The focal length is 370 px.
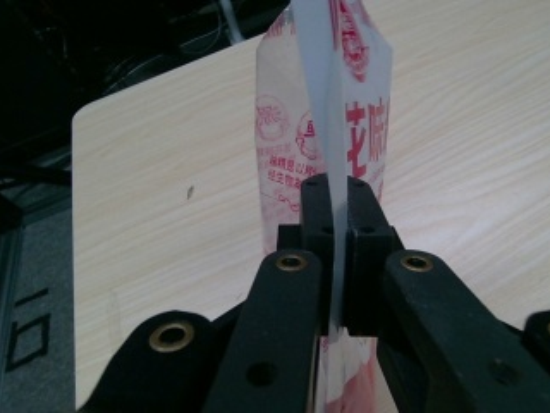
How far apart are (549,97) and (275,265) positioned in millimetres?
355

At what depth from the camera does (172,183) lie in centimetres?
35.7

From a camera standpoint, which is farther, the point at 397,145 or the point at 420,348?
the point at 397,145

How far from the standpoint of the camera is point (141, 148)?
398mm

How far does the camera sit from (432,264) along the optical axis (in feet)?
0.234

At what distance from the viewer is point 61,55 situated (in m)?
1.480

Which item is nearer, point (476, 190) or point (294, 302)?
point (294, 302)

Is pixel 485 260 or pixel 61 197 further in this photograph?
pixel 61 197

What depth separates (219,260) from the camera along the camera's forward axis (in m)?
0.292

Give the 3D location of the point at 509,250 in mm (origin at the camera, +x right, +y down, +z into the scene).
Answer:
(159, 30, 239)

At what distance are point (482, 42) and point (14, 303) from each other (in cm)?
129.4

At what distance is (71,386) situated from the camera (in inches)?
36.76

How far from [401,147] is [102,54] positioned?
65.94 inches

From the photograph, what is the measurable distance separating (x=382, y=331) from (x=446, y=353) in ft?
0.090

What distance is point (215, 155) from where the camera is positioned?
14.38 inches

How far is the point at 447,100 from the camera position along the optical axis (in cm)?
33.6

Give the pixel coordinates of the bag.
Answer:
[325,110]

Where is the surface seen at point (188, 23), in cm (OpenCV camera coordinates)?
(-40.1, -85.5, 177.6)
